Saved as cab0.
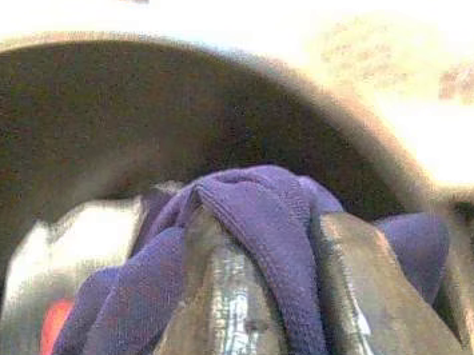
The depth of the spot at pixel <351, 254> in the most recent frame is 7.1 centimetres.
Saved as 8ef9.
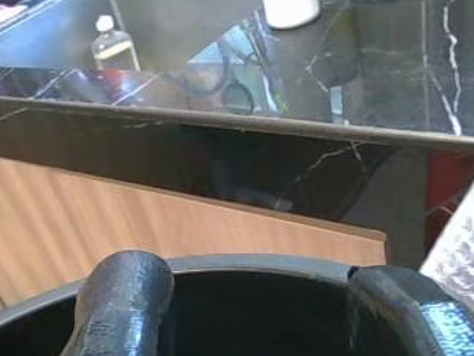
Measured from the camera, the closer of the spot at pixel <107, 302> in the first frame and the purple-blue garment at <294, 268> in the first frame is the purple-blue garment at <294, 268> in the first frame.
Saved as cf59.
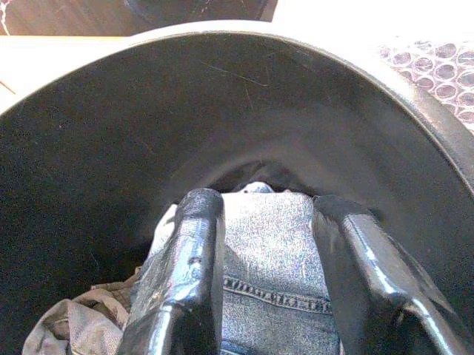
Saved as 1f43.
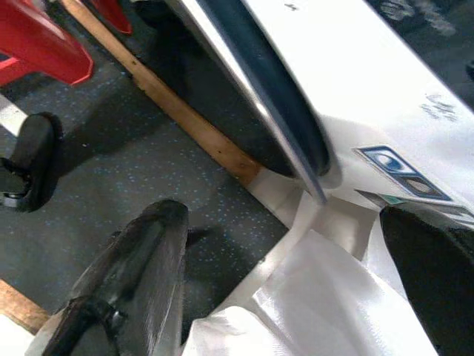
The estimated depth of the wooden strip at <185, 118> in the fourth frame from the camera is 63.3 centimetres.
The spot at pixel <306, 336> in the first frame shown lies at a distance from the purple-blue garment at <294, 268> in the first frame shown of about 0.9 centimetres.
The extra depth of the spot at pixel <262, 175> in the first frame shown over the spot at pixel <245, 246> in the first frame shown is 2.3 centimetres.
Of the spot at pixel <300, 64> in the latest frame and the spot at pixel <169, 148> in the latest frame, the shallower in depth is the spot at pixel <300, 64> in the latest frame.
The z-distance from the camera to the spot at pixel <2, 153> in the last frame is 59.2 centimetres.
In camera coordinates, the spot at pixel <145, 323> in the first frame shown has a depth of 11.3 centimetres.
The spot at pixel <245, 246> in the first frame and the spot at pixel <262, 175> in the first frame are 2.5 centimetres apart.
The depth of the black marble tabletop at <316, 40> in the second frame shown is 60.2 centimetres.
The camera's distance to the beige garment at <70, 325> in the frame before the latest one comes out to 21.1 centimetres.
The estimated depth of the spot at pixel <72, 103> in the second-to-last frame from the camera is 19.9 centimetres.
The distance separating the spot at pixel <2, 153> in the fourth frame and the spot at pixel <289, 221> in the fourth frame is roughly 60.8 centimetres.
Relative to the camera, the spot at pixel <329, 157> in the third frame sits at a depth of 20.8 centimetres.
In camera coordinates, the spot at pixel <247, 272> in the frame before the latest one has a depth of 23.6 centimetres.
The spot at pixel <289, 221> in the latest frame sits 67.8 centimetres from the camera.
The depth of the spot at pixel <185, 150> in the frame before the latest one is 26.2 centimetres.
